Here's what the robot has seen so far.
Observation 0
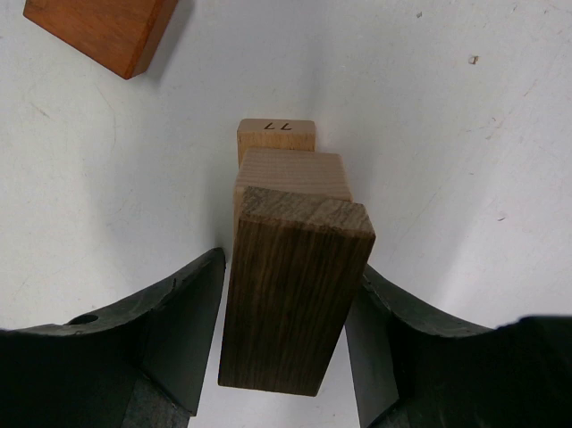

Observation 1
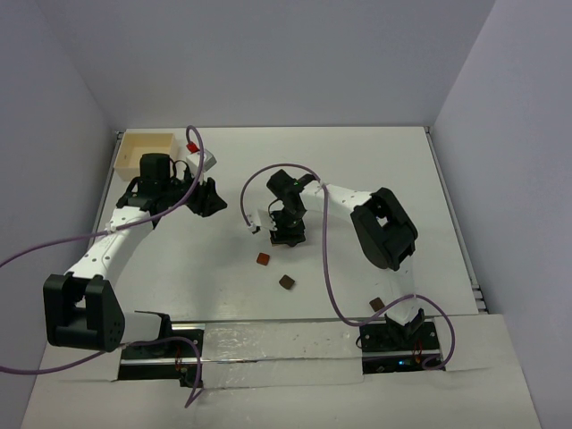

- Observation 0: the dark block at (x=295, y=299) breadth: 1.1 in
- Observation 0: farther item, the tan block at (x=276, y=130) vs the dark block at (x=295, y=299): The tan block
